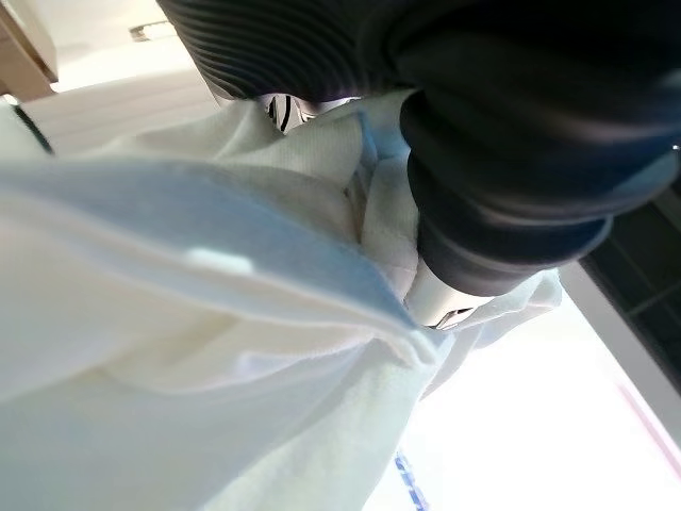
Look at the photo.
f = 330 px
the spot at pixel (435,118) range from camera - 0.062 meters.
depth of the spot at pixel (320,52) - 0.089 meters.
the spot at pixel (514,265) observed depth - 0.074 meters.
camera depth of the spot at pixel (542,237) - 0.070 meters.
